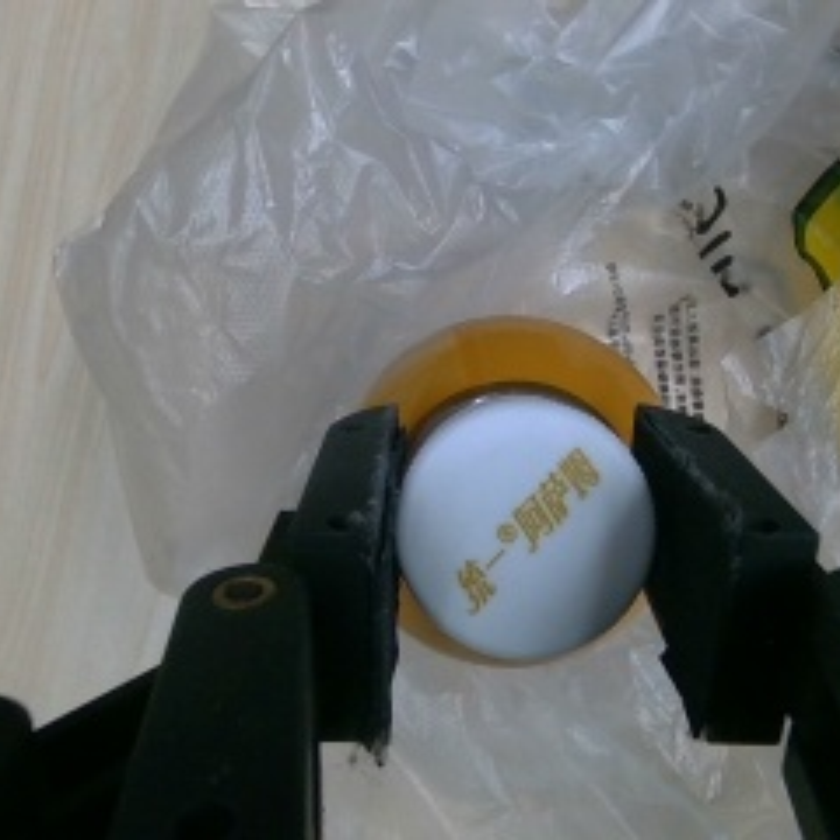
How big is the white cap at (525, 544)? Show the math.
Physical size ≈ 2.4 cm
Edges: (525, 397), (525, 659)
Apparent size = 659 - 397 = 262 px
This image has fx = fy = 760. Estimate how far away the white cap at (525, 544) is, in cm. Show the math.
Distance = focal length * physical size / apparent size = 760 * 2.4 / 262 = 7.0 cm
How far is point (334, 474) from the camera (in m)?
0.087
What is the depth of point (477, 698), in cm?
17.8
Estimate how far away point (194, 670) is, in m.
0.059
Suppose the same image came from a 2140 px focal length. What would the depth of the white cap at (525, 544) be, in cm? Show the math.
Distance = focal length * physical size / apparent size = 2140 * 2.4 / 262 = 19.6 cm
